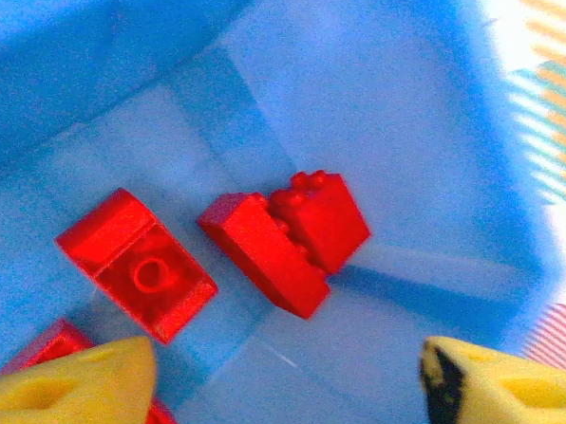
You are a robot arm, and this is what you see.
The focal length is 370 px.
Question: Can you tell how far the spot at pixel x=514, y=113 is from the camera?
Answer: 0.11 meters

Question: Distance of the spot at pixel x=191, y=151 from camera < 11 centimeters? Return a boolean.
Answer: False

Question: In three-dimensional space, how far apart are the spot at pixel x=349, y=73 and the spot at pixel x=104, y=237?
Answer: 0.10 meters

